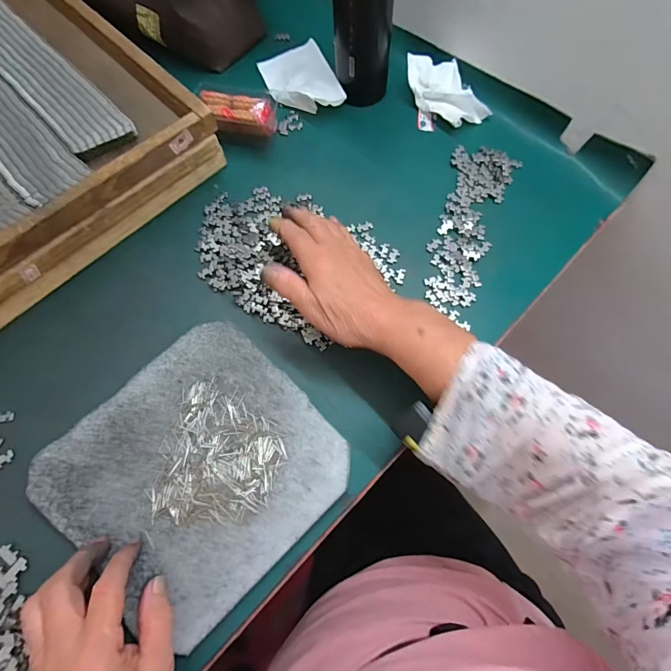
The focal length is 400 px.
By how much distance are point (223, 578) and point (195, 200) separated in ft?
1.25

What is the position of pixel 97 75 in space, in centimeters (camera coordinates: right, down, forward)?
(-26.7, -29.2, 44.5)

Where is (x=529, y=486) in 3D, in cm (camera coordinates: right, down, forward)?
(13.5, 10.5, 27.5)

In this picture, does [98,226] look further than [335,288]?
Yes

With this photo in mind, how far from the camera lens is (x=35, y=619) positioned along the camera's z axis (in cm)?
27.1

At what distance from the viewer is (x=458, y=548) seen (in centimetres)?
49.9

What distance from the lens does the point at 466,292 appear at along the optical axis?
40.4cm

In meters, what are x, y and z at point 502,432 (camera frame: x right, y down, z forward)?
(0.115, 0.067, 0.274)

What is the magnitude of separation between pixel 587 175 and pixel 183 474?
0.53m

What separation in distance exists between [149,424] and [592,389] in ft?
2.40

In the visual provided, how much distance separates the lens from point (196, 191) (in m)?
0.46

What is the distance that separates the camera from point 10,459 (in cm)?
35.7

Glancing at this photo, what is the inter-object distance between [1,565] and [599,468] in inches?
17.84

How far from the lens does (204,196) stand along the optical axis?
0.46 meters

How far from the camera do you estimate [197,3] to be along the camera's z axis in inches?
18.57

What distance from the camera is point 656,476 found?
234 millimetres

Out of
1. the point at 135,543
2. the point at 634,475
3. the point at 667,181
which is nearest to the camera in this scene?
the point at 634,475

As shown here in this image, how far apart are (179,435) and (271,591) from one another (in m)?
0.15

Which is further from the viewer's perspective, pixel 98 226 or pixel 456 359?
pixel 98 226

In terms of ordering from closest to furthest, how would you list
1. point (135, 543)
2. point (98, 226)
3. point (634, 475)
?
1. point (634, 475)
2. point (135, 543)
3. point (98, 226)

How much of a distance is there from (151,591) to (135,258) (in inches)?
12.41

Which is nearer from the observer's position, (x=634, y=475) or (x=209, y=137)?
(x=634, y=475)

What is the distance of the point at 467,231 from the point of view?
43.1cm
